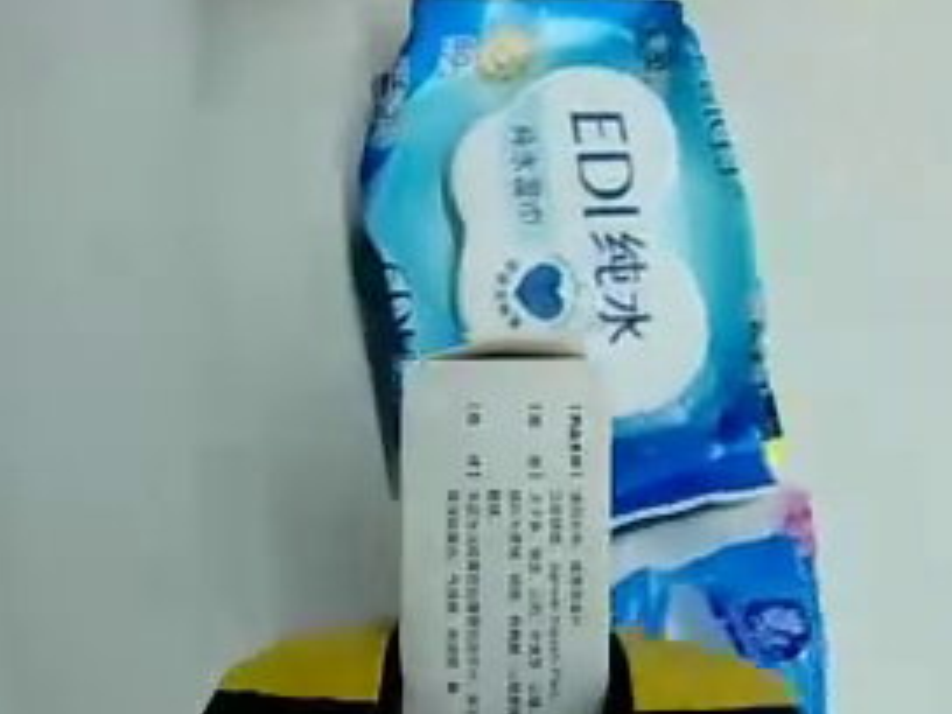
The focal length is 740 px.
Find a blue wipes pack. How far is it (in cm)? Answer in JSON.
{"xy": [551, 176], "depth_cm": 22.0}
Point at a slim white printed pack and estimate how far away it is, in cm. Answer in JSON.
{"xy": [502, 428], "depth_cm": 9.5}
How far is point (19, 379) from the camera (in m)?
0.21
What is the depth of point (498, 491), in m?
0.09
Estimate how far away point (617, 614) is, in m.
0.17
